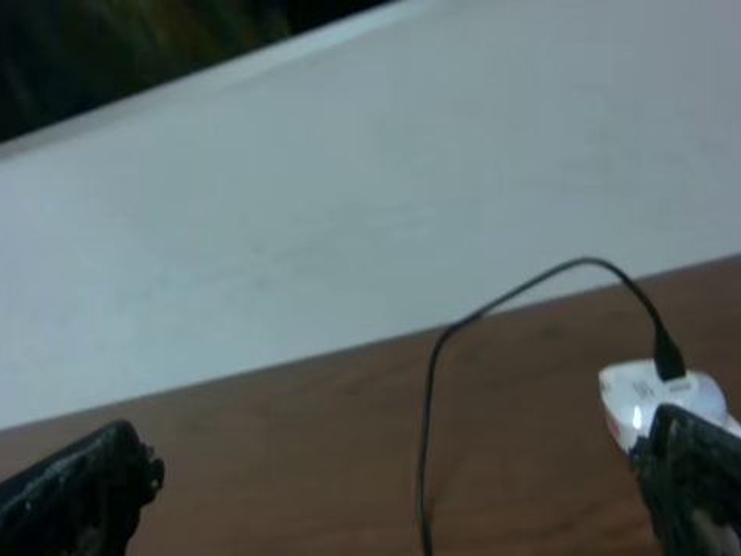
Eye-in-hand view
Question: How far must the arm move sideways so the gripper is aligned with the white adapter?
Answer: 16.7 cm to the right

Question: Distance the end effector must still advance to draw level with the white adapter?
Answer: about 19.9 cm

